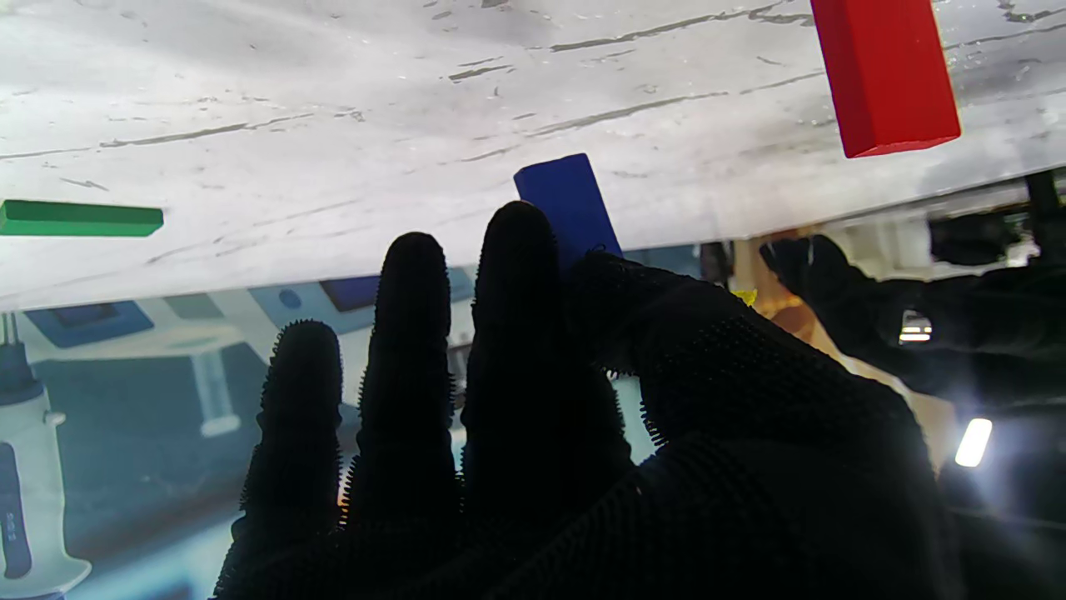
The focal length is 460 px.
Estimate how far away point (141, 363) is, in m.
0.501
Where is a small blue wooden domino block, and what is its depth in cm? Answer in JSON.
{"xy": [556, 186], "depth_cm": 11.3}
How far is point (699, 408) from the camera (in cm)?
6.4
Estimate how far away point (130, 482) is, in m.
0.464
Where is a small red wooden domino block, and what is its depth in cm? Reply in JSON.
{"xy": [886, 67], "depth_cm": 8.0}
